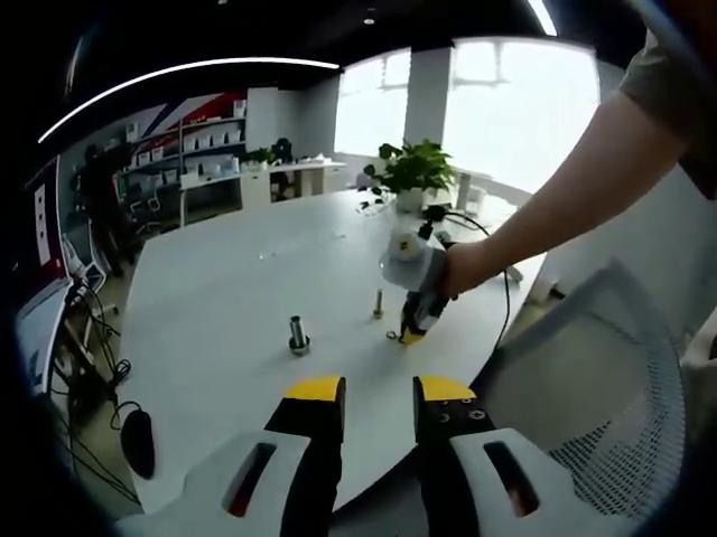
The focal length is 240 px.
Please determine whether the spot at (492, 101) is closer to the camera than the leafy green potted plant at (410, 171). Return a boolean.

false

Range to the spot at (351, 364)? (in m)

It's about 0.343 m away.

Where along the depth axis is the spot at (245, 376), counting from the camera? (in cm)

Close to 29.6 cm.

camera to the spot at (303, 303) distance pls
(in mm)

I'd estimate 460 mm.

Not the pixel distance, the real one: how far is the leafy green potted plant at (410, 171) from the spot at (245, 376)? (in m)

Around 0.963 m.

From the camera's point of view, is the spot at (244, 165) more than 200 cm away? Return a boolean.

true

